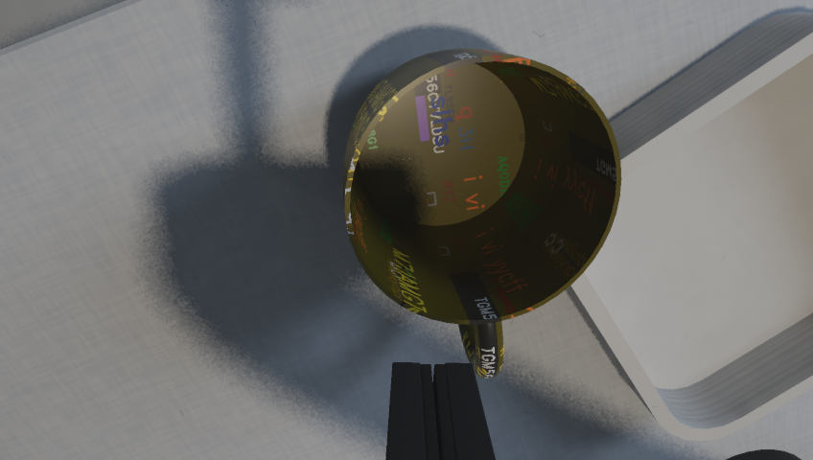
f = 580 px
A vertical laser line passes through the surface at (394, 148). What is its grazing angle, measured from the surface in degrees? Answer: 90
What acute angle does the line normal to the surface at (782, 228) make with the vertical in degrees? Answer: 0
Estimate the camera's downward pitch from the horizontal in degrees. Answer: 66
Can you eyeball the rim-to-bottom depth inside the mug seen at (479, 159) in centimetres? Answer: 6.7
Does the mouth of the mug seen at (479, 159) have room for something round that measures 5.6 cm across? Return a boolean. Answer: True
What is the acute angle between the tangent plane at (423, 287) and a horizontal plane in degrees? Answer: 88
